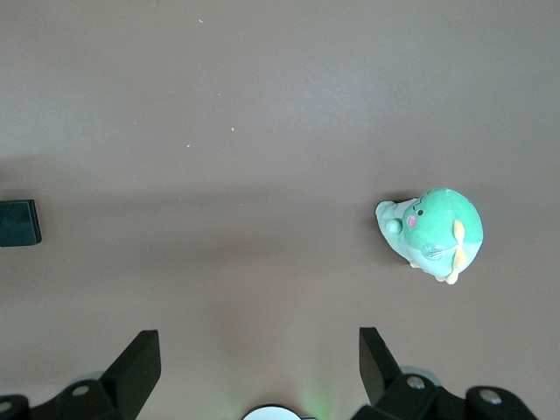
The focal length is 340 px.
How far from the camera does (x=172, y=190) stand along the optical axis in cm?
61.1

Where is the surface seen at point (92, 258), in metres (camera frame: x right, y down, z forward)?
(-0.363, 0.090, 0.642)

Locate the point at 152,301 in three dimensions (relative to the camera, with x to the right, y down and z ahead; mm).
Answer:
(-254, 176, 661)

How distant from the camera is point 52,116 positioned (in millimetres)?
584

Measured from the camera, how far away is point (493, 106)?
57.2 centimetres

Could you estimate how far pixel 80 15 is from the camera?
0.549 metres

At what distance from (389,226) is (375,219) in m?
0.085

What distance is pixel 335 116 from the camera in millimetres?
579

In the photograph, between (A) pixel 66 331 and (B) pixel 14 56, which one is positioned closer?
(B) pixel 14 56

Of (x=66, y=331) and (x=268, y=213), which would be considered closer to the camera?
(x=268, y=213)

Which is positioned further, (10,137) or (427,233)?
(10,137)

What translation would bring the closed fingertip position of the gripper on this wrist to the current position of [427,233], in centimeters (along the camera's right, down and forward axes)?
(20.6, -3.0, 29.1)

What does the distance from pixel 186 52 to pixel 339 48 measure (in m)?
0.254

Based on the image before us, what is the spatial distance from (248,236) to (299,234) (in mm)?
95

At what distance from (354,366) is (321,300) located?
0.164 meters

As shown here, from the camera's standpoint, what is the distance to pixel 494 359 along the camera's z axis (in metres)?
0.681

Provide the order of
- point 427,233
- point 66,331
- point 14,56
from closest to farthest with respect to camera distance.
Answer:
point 427,233 < point 14,56 < point 66,331

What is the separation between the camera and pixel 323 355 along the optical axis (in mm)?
683

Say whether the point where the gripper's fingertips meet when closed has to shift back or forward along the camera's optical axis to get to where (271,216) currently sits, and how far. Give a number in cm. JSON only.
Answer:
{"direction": "forward", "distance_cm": 45.6}

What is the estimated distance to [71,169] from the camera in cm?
60.5

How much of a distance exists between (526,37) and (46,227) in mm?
900

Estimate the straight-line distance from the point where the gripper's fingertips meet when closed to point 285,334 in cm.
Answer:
54.2

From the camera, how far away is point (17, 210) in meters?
0.601

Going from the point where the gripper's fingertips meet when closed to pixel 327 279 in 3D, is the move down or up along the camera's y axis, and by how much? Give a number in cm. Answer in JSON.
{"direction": "down", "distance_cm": 7.0}

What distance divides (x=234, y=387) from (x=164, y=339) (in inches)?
6.95

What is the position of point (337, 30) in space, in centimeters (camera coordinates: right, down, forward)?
(9.0, -29.6, 54.9)

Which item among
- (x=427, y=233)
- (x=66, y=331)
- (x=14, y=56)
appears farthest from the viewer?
(x=66, y=331)
